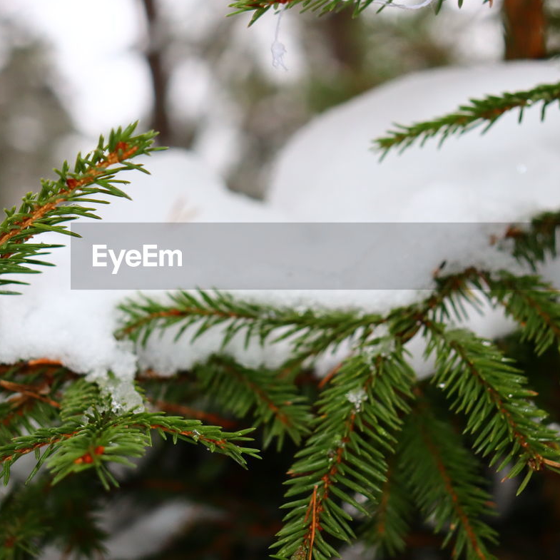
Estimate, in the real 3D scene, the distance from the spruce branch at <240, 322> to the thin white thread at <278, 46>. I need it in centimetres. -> About 13.0 centimetres.
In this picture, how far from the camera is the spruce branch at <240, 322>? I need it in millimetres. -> About 318 millimetres.
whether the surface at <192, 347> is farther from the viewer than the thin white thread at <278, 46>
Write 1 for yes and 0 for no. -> 1
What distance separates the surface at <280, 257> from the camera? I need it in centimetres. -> About 34.1 centimetres.
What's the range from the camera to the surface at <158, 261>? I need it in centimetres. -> About 34.0 centimetres.
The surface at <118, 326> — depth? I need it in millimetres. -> About 301 millimetres.
